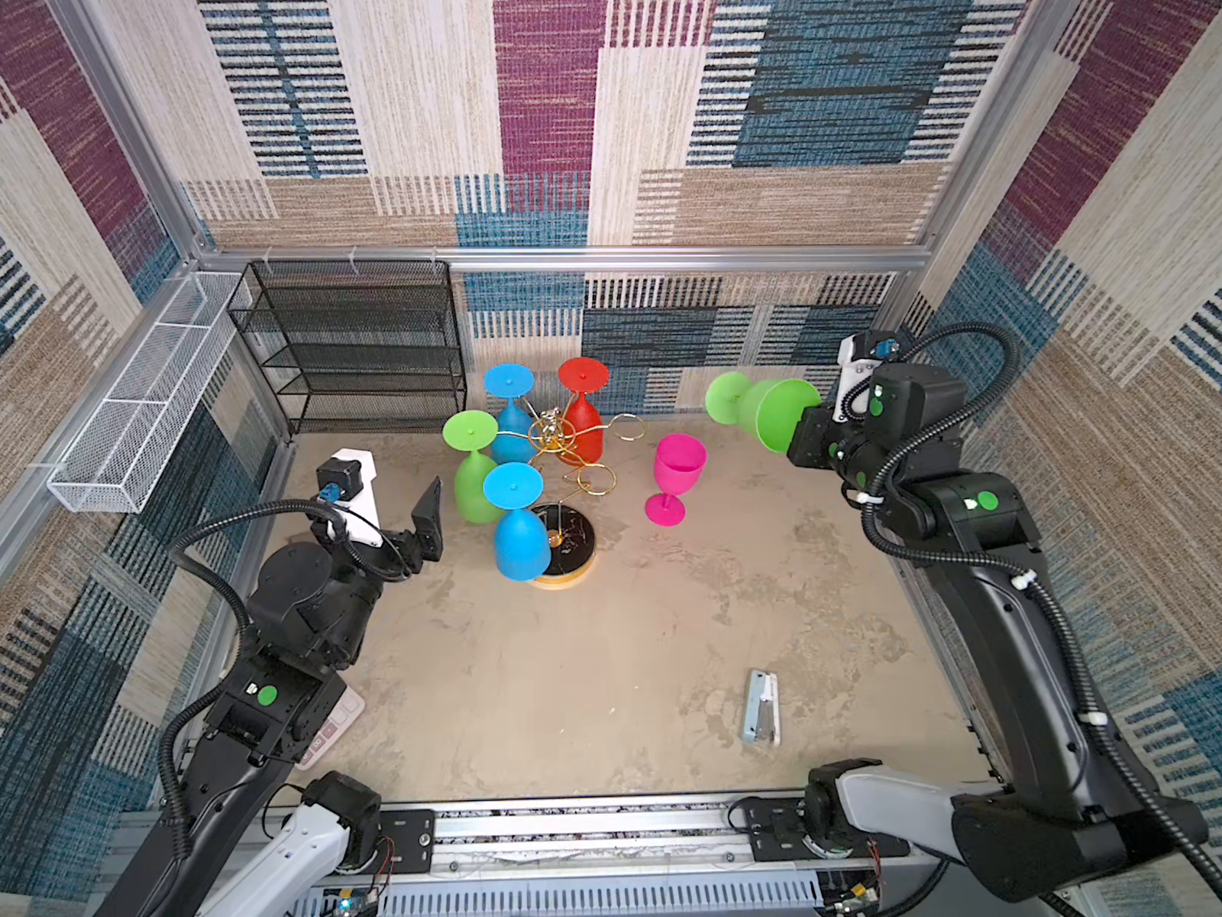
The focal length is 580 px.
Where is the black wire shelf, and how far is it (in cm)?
(392, 332), 110.1 cm
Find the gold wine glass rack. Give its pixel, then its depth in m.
(572, 538), 1.019 m
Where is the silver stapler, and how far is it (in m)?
(762, 690), 0.849 m
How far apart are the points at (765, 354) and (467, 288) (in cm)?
60.1
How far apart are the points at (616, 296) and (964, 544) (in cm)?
75.0
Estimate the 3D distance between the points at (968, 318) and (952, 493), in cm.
61.0
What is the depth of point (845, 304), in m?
1.071
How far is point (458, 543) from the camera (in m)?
1.051
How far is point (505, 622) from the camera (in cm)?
94.3
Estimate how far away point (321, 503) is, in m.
0.488
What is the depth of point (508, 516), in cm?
77.9
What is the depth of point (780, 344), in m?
1.141
